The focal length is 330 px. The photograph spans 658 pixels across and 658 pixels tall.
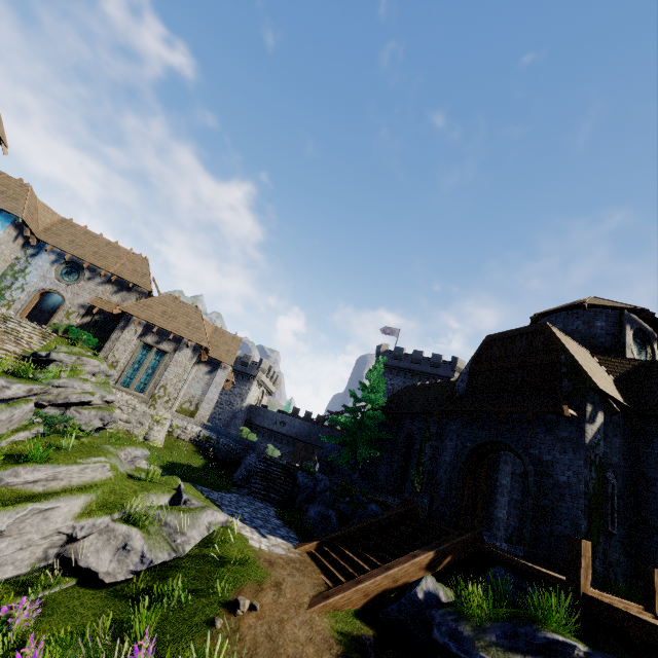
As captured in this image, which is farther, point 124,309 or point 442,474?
point 124,309

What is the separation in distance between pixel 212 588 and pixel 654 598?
1091 cm

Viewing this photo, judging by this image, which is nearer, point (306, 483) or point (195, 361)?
point (306, 483)

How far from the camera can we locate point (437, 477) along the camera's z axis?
1536 cm

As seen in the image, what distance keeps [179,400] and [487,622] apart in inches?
1024

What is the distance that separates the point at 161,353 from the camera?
82.8 feet

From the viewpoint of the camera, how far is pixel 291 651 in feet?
21.4

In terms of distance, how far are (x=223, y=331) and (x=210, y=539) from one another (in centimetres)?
2411

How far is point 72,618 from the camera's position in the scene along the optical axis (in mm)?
6641

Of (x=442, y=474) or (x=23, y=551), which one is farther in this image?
(x=442, y=474)

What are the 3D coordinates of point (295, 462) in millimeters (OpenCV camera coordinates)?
(-4269, 17010, 42031)

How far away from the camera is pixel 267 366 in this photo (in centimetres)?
5069

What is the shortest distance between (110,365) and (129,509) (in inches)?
704

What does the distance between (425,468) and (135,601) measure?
16.9 metres

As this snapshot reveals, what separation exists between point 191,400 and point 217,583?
73.7ft

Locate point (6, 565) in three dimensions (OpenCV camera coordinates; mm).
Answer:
(-6628, 4873, 6766)

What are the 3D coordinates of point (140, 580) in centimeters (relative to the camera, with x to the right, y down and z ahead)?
(-430, 573, 750)

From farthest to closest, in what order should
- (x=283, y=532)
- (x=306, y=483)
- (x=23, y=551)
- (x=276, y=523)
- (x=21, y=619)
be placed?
(x=306, y=483)
(x=276, y=523)
(x=283, y=532)
(x=23, y=551)
(x=21, y=619)

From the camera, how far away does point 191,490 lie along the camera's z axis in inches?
422

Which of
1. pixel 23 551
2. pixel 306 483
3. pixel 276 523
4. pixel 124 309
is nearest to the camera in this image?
pixel 23 551

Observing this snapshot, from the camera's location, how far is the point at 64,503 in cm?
761

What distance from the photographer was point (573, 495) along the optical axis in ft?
34.1

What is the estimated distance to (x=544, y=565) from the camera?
10250mm
